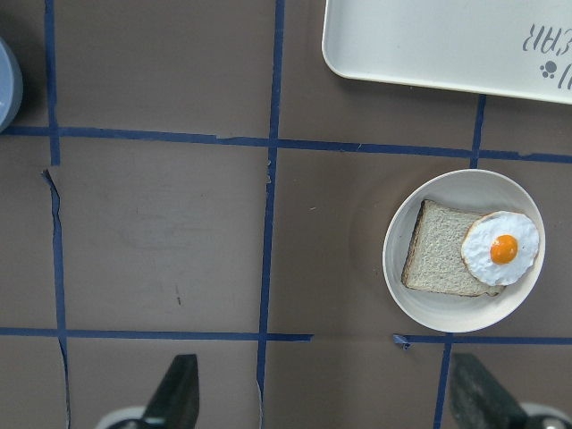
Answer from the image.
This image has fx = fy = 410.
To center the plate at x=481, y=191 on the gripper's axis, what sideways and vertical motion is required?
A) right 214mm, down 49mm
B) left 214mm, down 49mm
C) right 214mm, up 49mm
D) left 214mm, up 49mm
C
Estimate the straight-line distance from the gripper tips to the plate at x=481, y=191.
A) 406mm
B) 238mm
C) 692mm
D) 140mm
A
